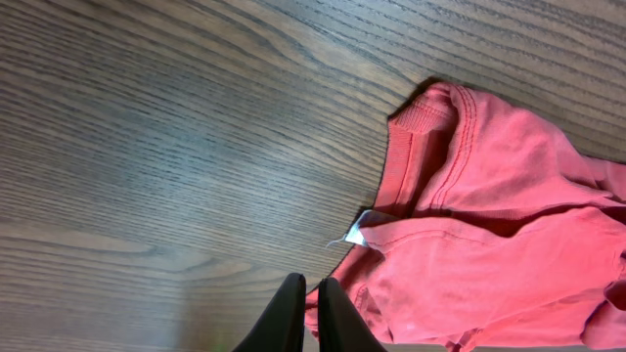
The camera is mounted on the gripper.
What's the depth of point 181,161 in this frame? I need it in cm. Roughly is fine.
18 centimeters.
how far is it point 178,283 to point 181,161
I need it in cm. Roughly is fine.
10 centimeters.
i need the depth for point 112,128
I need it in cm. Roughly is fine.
16 centimeters.
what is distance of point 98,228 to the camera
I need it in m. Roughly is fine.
0.19 meters.
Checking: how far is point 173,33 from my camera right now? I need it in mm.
140 millimeters.
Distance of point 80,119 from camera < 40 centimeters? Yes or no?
Yes.
